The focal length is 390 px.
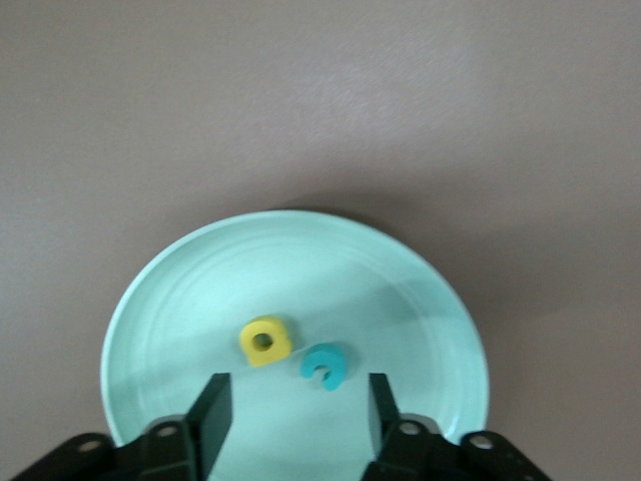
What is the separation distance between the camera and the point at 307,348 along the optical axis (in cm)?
20.5

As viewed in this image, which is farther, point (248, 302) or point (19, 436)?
point (19, 436)

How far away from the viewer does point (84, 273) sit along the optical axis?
0.690ft

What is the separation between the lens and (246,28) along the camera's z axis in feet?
0.590

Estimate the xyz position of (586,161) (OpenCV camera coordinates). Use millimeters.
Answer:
(127, -40, 186)

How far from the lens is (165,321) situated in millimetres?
199

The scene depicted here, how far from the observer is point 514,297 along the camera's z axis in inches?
7.97

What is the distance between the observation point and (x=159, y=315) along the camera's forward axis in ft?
0.649

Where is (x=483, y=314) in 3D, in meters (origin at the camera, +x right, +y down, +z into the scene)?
(0.085, 0.037, 0.205)

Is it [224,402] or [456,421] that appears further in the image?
[456,421]

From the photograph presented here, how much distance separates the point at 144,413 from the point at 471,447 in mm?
174

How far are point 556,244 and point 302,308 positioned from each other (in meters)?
0.133

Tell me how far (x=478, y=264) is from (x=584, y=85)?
96 millimetres

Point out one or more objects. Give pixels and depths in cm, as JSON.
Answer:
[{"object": "green plate", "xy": [180, 292], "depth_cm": 19.6}]

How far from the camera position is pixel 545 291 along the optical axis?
20.1cm

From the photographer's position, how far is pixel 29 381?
22.7 centimetres

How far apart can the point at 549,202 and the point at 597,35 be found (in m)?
0.077

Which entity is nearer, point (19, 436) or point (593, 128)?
point (593, 128)
